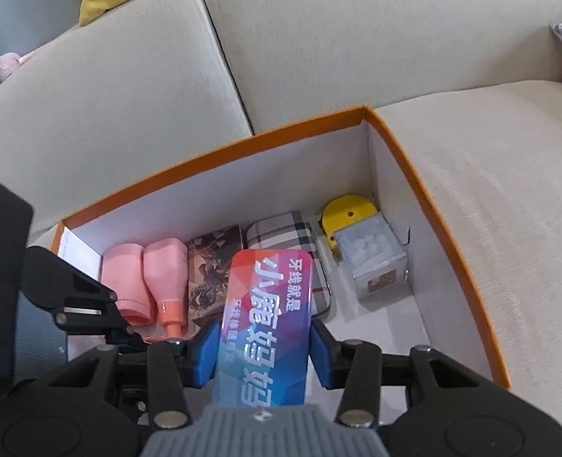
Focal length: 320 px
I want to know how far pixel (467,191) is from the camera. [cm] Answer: 29.1 cm
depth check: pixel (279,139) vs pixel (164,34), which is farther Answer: pixel (164,34)
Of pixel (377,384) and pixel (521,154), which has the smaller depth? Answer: pixel (377,384)
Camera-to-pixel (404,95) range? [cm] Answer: 37.6 cm
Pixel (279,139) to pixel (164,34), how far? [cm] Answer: 27.8 cm
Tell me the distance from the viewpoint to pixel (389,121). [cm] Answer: 39.0 cm
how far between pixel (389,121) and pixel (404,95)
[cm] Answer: 4.4 cm
